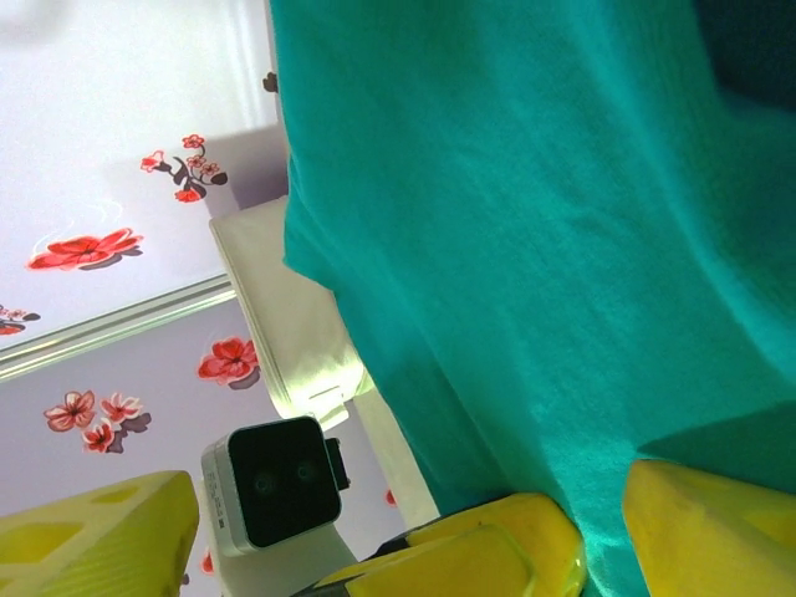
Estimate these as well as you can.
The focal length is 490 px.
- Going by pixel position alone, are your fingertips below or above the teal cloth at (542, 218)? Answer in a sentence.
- The fingertips appear below the teal cloth at (542, 218) in the image.
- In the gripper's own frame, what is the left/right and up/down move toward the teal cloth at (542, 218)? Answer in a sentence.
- The lateral and vertical move bringing the gripper in line with the teal cloth is 2.4 centimeters right and 4.9 centimeters up.
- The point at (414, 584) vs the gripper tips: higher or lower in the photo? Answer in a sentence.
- The point at (414, 584) is lower in the photo.
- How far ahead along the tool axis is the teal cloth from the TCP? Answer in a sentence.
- Along where the gripper points, the separation between its tips and the teal cloth is 1.6 centimeters.
